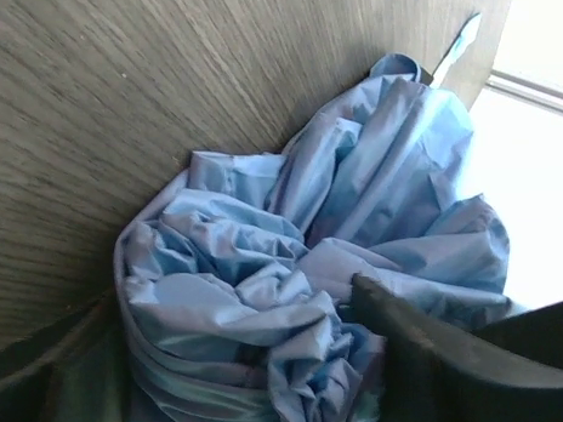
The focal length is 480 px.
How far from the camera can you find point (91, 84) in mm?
99

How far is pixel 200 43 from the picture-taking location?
12.4cm

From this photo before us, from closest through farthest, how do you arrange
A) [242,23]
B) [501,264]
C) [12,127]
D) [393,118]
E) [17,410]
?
[17,410]
[12,127]
[242,23]
[501,264]
[393,118]

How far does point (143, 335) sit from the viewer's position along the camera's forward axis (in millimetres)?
102

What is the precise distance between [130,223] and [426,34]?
25.4 cm

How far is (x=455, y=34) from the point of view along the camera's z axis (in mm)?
387

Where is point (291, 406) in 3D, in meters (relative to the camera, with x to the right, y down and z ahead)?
(0.002, 0.041, 0.097)

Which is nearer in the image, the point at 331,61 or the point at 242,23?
the point at 242,23

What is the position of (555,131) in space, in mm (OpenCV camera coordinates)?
(412, -119, 737)

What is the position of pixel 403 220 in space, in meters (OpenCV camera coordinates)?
(0.046, 0.004, 0.184)

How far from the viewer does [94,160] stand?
0.109 m

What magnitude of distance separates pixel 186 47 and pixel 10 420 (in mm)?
92

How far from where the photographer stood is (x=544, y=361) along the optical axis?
0.133 metres

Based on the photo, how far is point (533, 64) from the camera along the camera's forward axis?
2.360ft

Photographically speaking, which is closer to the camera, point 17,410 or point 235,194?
point 17,410

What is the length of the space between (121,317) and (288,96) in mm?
107

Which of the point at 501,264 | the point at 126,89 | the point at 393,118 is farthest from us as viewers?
the point at 393,118

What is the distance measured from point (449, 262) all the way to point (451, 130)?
0.065 metres

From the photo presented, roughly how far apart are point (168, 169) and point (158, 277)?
0.036 m

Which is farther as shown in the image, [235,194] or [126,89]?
[235,194]

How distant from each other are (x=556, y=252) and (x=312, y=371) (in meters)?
0.701

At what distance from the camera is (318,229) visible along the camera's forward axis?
7.26 inches

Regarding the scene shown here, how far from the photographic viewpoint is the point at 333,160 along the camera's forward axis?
0.597 feet
